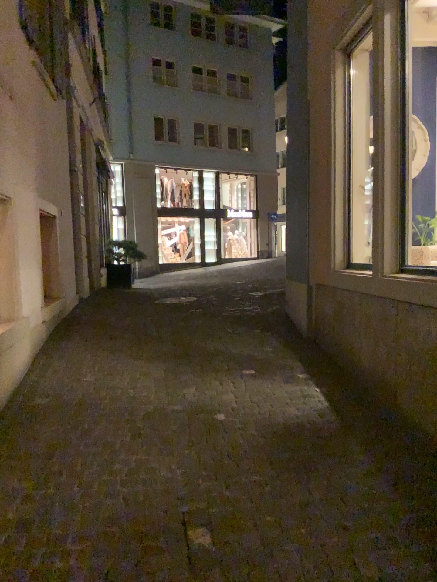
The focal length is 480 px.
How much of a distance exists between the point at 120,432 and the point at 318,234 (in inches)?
110

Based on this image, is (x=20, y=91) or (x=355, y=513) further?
(x=20, y=91)

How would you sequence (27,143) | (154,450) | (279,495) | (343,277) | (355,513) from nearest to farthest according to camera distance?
(355,513) → (279,495) → (154,450) → (343,277) → (27,143)

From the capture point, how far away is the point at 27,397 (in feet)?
11.7

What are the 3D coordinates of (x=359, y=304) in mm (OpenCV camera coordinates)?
(1115, 157, 3791)

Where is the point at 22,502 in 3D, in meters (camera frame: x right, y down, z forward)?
(-0.93, 1.04, 2.31)

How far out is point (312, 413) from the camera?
332 centimetres

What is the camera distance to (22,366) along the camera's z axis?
3.99 metres

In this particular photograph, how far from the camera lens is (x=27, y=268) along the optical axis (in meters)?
4.38

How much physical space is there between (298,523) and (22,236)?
3292 millimetres

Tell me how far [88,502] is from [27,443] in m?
0.77

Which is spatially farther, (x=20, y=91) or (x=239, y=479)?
(x=20, y=91)

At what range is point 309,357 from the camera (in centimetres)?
459

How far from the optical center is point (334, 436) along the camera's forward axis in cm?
299

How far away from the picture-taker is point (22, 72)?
4.32m

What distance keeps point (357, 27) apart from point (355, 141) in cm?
95

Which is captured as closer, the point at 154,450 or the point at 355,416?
the point at 154,450

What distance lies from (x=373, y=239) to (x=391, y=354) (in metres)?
0.88

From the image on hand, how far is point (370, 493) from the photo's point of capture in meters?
2.37

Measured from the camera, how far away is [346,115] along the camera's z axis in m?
4.42

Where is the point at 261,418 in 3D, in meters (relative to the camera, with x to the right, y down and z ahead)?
(0.30, 0.91, 3.28)

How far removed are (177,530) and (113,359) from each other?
260 cm

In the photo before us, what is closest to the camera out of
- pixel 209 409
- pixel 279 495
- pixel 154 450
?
pixel 279 495
